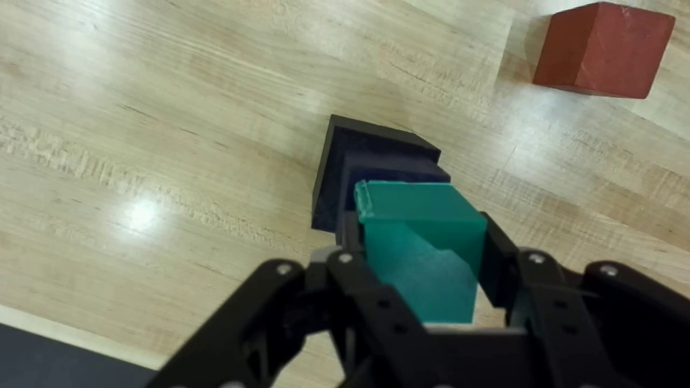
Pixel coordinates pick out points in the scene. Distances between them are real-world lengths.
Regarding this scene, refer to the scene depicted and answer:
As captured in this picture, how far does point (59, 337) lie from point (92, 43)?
247 millimetres

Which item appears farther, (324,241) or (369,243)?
(324,241)

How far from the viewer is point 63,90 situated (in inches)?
11.18

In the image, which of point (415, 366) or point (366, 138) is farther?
point (366, 138)

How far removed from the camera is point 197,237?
1.053 feet

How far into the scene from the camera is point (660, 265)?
0.344m

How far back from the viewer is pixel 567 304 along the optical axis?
0.096 meters

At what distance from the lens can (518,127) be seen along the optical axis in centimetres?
30.4

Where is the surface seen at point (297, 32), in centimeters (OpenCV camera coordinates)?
(-3.4, -11.4, 27.8)

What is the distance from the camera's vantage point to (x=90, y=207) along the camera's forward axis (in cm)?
31.0

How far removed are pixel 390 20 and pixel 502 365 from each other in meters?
0.251

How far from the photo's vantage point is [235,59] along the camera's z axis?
0.282 meters

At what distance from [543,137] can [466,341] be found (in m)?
0.262

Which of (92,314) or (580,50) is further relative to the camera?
(92,314)

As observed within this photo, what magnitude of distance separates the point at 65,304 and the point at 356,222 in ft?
1.017

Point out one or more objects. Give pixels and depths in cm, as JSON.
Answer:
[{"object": "green cube", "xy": [423, 254], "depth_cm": 15.1}]

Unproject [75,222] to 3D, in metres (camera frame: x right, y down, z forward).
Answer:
(-0.214, 0.022, 0.313)

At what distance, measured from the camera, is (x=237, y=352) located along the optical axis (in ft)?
0.277
